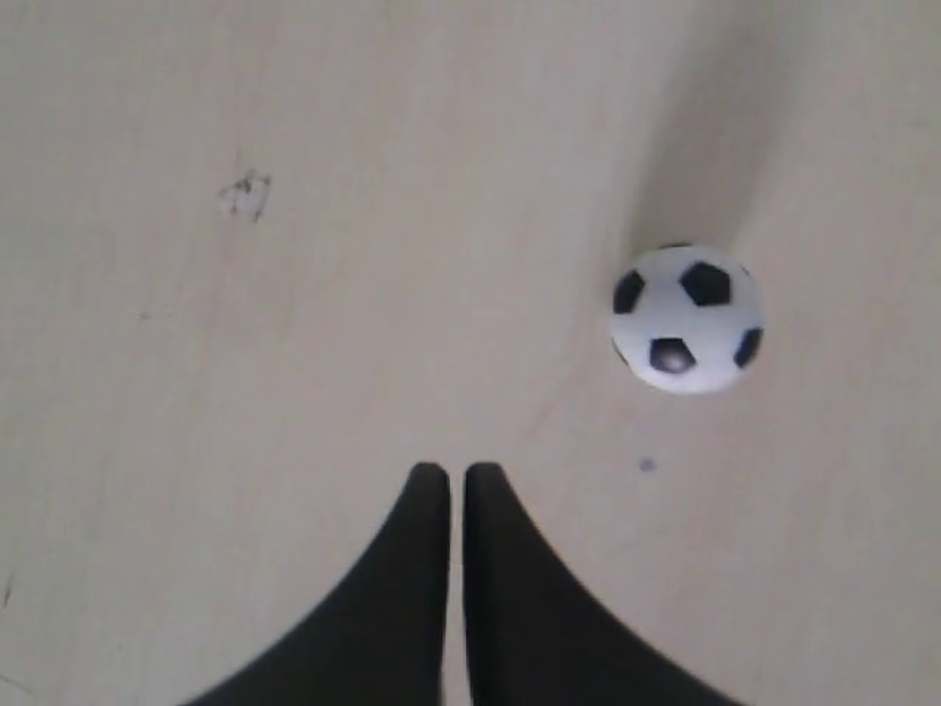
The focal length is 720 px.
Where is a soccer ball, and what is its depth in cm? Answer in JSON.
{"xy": [688, 316], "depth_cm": 15.9}
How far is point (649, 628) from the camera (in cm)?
21.0
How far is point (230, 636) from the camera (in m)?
0.190
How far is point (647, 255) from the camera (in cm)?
17.5
